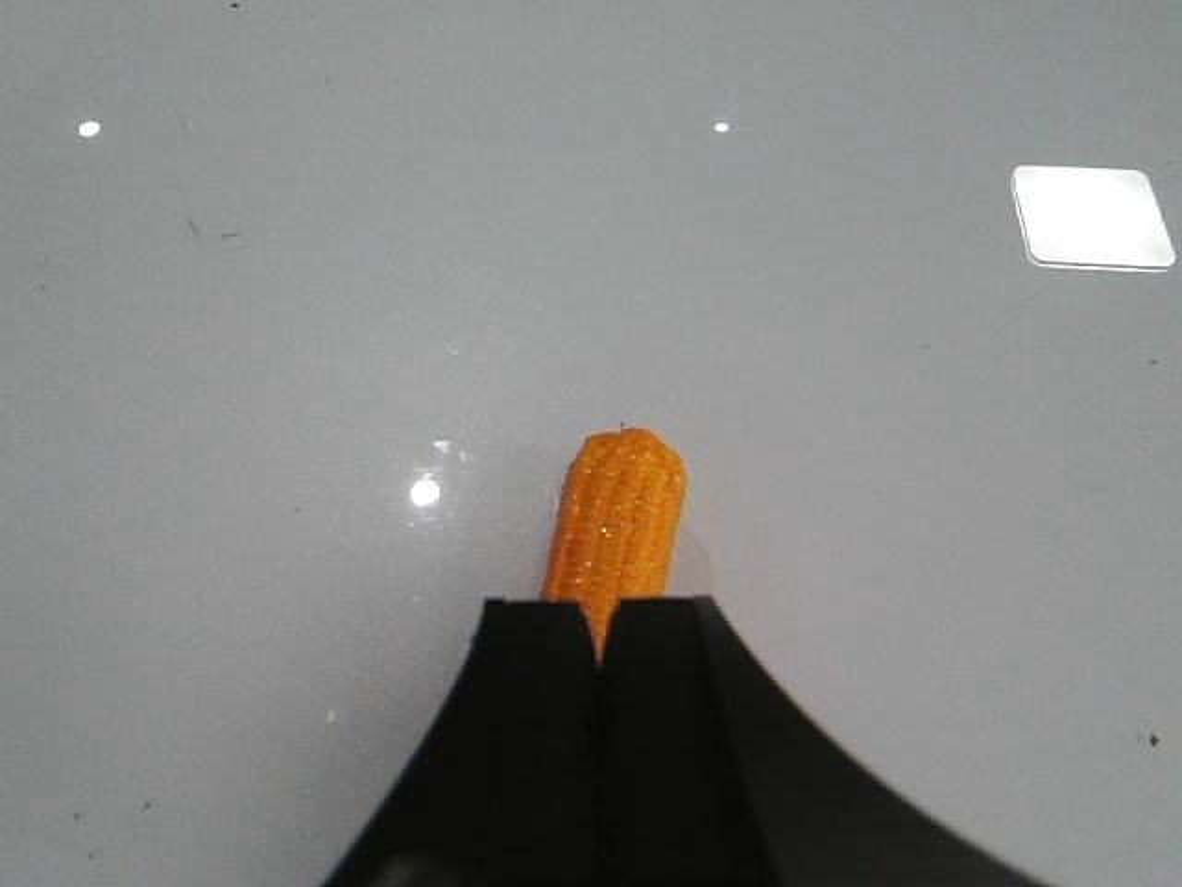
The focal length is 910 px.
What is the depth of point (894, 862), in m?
0.07
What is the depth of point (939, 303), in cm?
43.1
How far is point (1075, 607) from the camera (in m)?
0.34
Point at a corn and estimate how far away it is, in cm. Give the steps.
Location: (625, 481)
Opposite edges: (557, 528), (670, 552)
Apparent size = √((670 − 557)² + (552 − 528)²) = 116 px
True size ≈ 4.2 cm
Depth = focal length × true size / apparent size = 910 × 4.2 / 116 = 32.9 cm
